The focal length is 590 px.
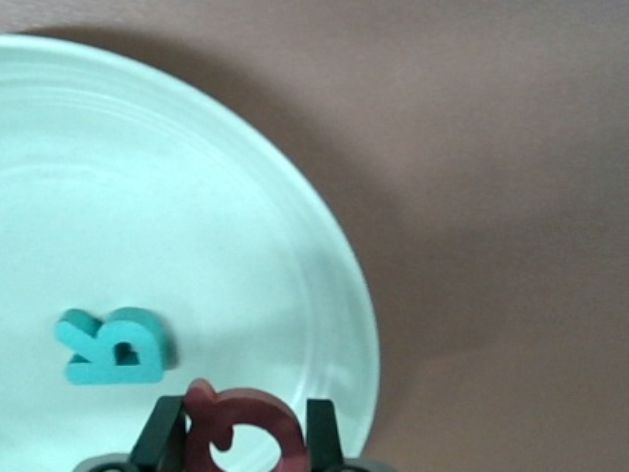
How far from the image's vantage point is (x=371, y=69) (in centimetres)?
16.8

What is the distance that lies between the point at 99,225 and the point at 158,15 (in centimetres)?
6.7

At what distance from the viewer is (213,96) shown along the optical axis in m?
0.17

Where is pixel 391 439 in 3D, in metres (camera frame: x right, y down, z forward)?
(0.028, 0.076, 0.223)

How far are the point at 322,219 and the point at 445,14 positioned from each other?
0.07 meters

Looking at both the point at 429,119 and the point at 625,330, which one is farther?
the point at 625,330

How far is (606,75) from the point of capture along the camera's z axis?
0.558ft

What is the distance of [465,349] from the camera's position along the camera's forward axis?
8.14 inches

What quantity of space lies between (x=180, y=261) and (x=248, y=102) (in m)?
0.06

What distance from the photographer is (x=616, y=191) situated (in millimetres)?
184

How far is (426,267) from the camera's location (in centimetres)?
19.4

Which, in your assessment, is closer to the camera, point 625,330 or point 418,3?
point 418,3

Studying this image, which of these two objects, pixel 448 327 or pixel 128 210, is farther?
pixel 448 327

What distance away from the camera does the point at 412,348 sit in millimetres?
206

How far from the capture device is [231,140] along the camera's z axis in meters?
0.16

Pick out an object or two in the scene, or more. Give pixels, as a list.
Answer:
- red letter (239, 451)

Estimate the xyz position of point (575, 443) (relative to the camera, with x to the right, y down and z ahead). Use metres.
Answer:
(0.096, 0.077, 0.224)

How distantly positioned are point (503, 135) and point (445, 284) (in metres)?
0.05
